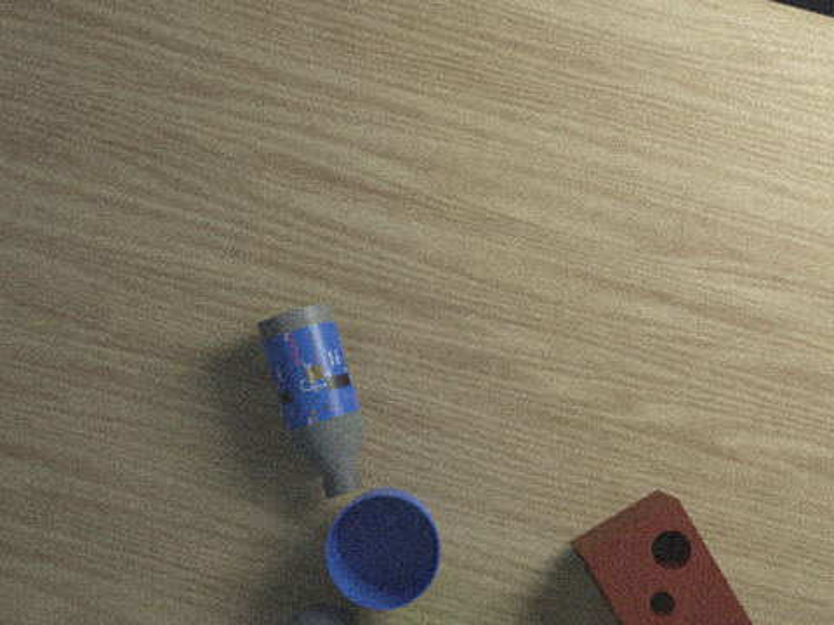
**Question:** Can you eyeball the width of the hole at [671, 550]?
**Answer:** 0.030 metres

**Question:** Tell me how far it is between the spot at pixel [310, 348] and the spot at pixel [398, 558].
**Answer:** 0.187 metres

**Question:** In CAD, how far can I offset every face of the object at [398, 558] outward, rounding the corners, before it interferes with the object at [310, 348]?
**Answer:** 0.005 metres

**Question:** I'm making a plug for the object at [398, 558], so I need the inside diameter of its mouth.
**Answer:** 0.081 metres

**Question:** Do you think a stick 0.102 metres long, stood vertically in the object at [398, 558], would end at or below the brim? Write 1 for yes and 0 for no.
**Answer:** 0

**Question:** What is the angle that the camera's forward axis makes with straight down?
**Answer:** 4 degrees

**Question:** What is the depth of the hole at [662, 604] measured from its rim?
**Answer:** 0.032 metres

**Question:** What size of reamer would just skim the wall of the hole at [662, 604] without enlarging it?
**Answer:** 0.019 metres

